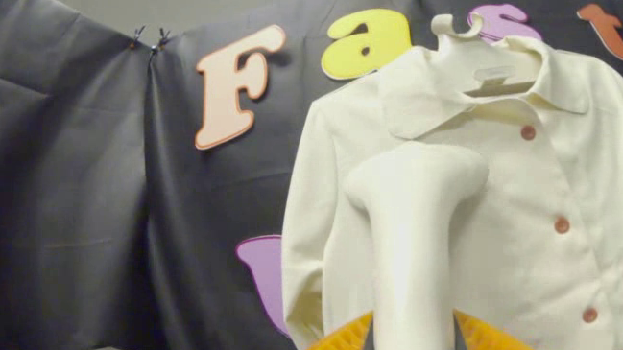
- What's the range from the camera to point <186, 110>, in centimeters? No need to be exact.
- Roughly 79 cm
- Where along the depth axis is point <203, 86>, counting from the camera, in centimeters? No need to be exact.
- Roughly 79 cm
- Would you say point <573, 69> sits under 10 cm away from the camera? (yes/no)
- No
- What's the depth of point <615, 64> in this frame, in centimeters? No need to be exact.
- Roughly 51 cm
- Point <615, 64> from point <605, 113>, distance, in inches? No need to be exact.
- Roughly 26 in
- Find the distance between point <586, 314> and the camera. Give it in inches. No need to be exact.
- Roughly 6 in
